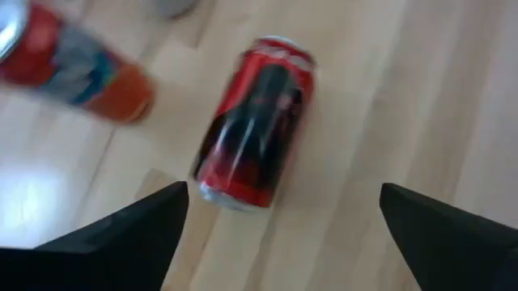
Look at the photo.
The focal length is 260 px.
Input: The orange can @ (x=57, y=61) is the target. How far do I shift sideways and vertically to align? Reply in plain English.
Output: Lining the jaws up with the orange can @ (x=57, y=61) requires a translation of 14.7 centimeters left and 5.1 centimeters up.
Input: How far to the side of the end effector does the red can @ (x=239, y=162) lie? Reply in plain English.
Output: For the fingers to line up with the red can @ (x=239, y=162), the hand should shift 2.4 centimeters left.
Input: Along the gripper's pointing direction, how far is the fingertip plane from the red can @ (x=239, y=162)? Reply in plain English.
Output: The red can @ (x=239, y=162) lies ahead of the gripper tips, along the gripper axis, by 5.9 centimeters.
Input: How far does the hand have to reach forward to get level with the orange can @ (x=57, y=61)? Reply in plain English.
Output: In the gripper's forward direction, the gap from the tips to the orange can @ (x=57, y=61) measures 8.6 centimeters.
